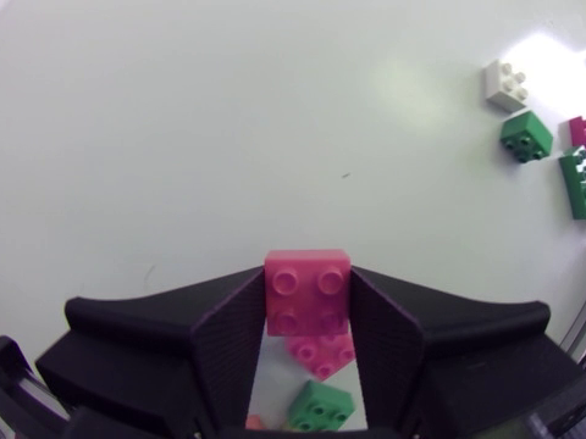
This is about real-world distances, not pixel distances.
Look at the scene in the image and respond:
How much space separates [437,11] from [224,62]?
0.175 meters

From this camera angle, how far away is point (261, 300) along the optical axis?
0.100 metres

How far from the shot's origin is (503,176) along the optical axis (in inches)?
6.21

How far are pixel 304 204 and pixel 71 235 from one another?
0.560 feet

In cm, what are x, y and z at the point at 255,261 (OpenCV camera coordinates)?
(-2.1, 2.4, 15.7)

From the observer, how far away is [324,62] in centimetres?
15.5

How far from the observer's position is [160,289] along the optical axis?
6.16 inches

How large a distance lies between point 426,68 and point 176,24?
184 millimetres

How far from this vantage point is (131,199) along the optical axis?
0.155m

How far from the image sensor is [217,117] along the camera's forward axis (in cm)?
15.5

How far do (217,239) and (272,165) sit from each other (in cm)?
5.3

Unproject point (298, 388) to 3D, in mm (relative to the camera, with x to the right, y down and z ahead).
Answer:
(2, 112, 159)

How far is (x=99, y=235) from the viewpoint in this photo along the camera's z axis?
15.5 centimetres

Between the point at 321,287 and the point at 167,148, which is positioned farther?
the point at 167,148

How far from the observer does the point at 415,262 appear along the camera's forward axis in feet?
0.518

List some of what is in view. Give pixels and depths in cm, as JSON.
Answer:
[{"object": "red brick", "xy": [308, 290], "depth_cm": 10.4}]

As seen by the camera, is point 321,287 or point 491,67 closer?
point 321,287
